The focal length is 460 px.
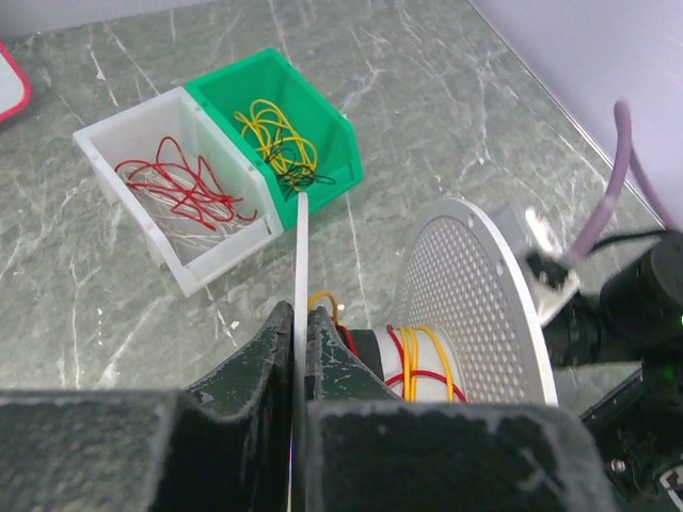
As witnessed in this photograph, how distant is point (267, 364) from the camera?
92 mm

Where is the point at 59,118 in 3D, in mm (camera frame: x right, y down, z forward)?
(-324, -157, 513)

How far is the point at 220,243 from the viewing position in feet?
1.458

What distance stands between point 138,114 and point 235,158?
0.349 ft

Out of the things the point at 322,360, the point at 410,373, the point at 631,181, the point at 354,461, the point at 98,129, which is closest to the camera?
the point at 354,461

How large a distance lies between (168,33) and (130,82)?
0.101 m

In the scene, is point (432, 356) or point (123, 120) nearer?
point (432, 356)

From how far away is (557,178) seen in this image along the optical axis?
0.655 m

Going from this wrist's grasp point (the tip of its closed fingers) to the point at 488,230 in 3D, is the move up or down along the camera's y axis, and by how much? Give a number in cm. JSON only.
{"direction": "up", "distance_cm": 2.7}

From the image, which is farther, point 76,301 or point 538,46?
point 538,46

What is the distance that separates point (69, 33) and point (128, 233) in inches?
11.89

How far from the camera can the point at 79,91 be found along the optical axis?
0.535 meters

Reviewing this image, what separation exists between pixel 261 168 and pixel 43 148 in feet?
0.837

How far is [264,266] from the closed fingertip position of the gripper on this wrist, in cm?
35.2

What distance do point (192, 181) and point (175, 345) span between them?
0.188 metres

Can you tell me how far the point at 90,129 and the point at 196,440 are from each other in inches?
18.46

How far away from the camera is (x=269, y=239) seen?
1.556 feet

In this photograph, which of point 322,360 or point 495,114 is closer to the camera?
point 322,360

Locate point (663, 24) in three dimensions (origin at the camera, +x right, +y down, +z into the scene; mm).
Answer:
(427, -308, 624)

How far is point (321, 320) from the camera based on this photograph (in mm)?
124

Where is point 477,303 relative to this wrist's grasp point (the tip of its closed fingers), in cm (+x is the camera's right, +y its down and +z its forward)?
(5.9, -0.2, 1.5)

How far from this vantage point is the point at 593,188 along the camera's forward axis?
2.176 ft

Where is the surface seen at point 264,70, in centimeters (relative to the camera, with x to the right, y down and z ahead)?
(-9.0, -21.4, 53.1)

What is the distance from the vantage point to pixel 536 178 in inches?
25.43

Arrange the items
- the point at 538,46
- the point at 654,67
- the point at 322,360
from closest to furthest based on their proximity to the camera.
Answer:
the point at 322,360 < the point at 654,67 < the point at 538,46

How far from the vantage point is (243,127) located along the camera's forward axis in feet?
1.836

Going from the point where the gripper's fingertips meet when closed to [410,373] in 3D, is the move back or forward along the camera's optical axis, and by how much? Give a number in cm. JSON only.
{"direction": "forward", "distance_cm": 2.4}
